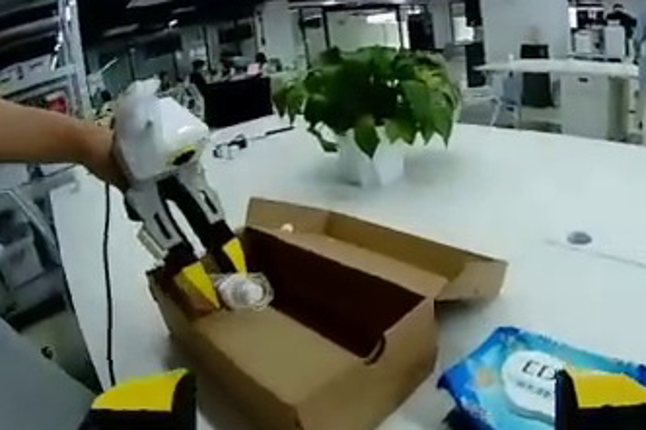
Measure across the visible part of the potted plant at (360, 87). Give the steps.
Actual span ≈ 23.9 cm
Endpoints: (331, 49), (404, 145)
Span in the image = √((404 - 331)² + (145 - 49)²) = 121 px
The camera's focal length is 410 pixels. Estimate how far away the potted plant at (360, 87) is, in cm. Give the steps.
Distance = focal length × actual span / span in the image = 410 × 23.9 / 121 = 81.0 cm
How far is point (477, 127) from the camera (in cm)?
123.3
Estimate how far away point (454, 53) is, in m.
5.762
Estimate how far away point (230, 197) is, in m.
0.905
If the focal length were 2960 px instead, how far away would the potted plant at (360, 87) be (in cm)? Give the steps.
Distance = focal length × actual span / span in the image = 2960 × 23.9 / 121 = 584.7 cm
